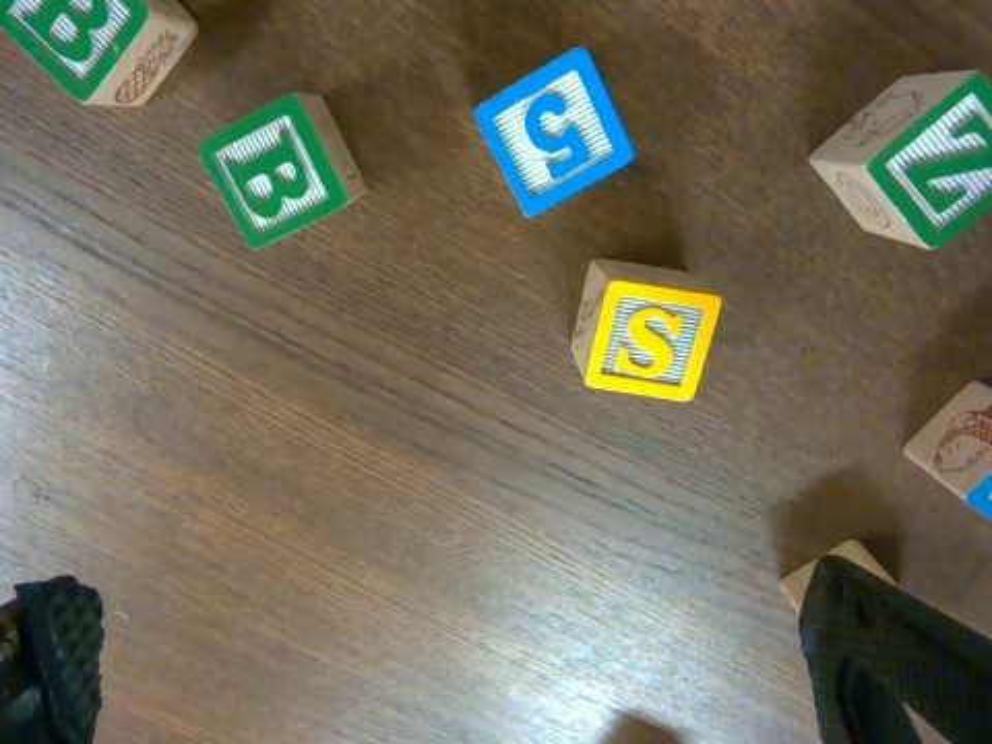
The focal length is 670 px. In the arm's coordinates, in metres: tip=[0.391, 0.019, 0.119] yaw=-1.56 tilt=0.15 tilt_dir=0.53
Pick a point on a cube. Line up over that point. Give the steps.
Cube: pixel (933, 156)
Spot straight below the gripper: (457, 352)
Error right in the picture ≈ 0.112 m
Error up in the picture ≈ 0.061 m
Picture right, in the arm's axes = (cos(yaw), sin(yaw)) = (cos(-1.56), sin(-1.56)) = (0.011, -1.000)
Picture up, in the arm's axes = (-sin(yaw), cos(yaw)) = (1.000, 0.011)
Move = error right × picture right + error up × picture up = 0.112 × (0.011, -1.000) + 0.061 × (1.000, 0.011) = (0.062, -0.111) m
Target = tip + move = (0.391, 0.019) + (0.062, -0.111) = (0.453, -0.092) m
Distance to move = √(0.062² + (-0.111)²) = 0.127 m
Lined up already (within 0.02 m)? 0.127 ≥ 0.02, so no
